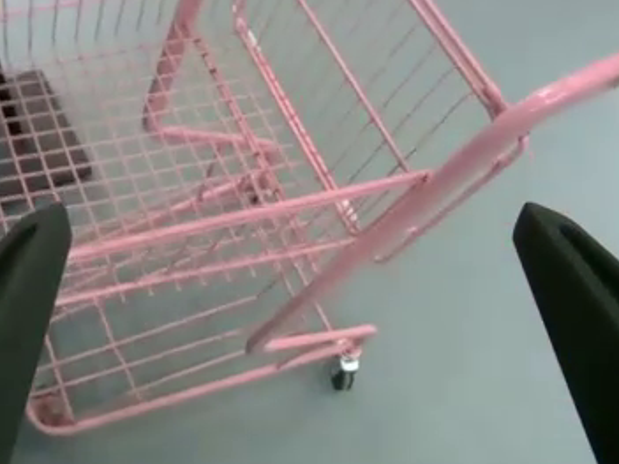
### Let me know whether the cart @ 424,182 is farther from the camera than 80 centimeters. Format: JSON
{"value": false}

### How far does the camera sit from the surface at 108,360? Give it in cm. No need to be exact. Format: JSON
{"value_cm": 99}

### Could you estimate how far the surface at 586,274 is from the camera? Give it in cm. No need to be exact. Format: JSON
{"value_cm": 10}

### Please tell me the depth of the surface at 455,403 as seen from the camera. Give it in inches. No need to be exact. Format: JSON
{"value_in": 46}

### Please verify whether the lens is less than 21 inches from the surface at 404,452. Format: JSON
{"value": false}

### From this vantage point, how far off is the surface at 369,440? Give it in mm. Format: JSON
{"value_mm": 1086}

